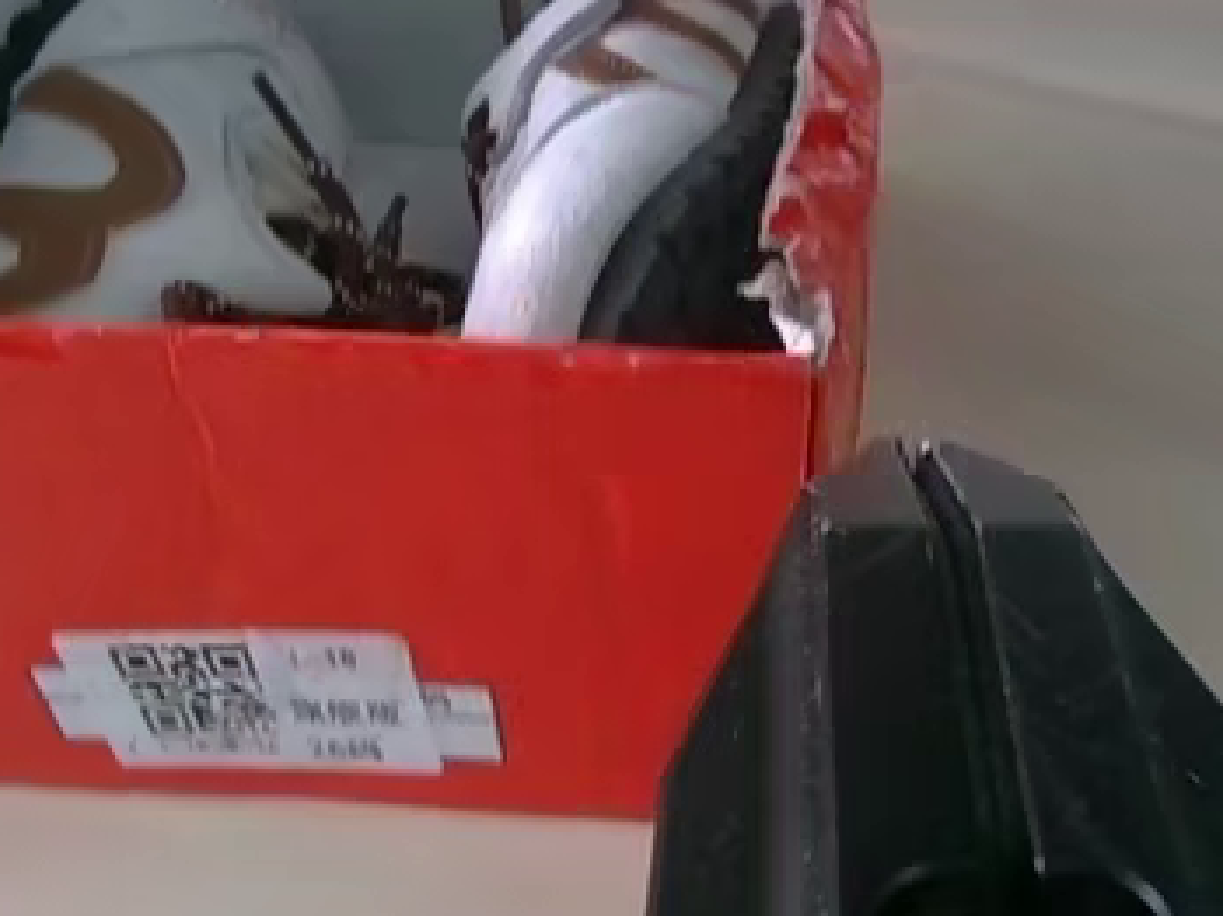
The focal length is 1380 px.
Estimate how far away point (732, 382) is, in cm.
14.0
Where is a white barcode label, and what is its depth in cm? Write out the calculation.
Pixel: (165, 697)
Edge pixels: (43, 694), (493, 707)
Apparent size = √((493 − 43)² + (707 − 694)²) = 450 px
Actual size ≈ 5.7 cm
Depth = focal length × actual size / apparent size = 1380 × 5.7 / 450 = 17.5 cm
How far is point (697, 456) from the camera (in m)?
0.146
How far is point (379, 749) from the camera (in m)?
0.178
